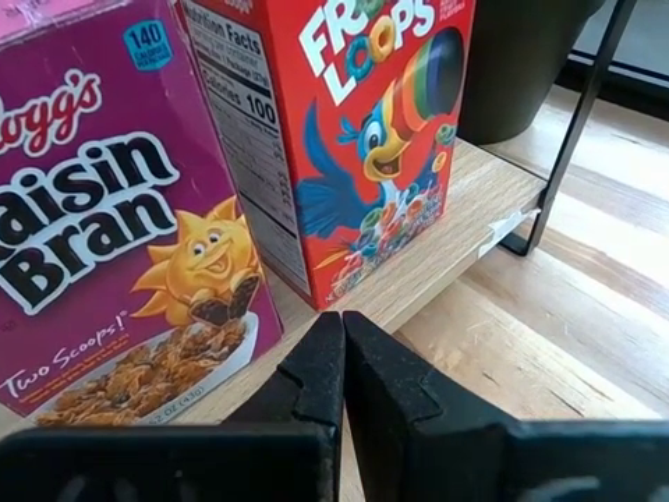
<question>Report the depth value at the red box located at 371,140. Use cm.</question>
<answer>Around 13.4 cm.</answer>
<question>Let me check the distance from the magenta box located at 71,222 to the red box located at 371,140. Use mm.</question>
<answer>83 mm</answer>
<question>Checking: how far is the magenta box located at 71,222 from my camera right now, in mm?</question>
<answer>I'd say 87 mm.</answer>
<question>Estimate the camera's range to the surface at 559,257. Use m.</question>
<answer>About 0.237 m.</answer>
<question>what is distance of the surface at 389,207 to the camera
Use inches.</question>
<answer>It's 6.4 in away.</answer>
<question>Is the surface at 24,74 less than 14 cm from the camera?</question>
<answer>Yes</answer>
